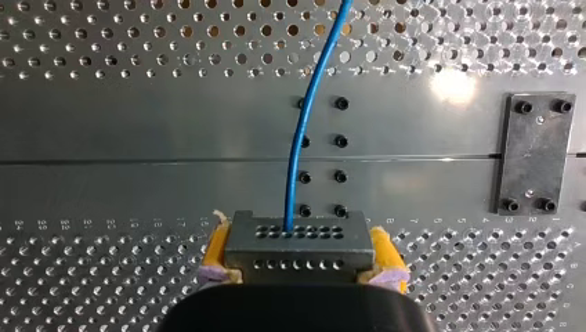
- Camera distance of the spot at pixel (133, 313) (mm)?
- 384 millimetres.
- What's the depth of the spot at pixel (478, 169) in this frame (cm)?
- 34.2 centimetres.
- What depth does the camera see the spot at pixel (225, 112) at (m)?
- 0.331 metres.
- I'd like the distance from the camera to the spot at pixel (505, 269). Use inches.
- 14.5 inches.
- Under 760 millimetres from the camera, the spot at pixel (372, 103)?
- Yes.
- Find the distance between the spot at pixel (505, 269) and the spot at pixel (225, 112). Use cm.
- 27.6 centimetres.
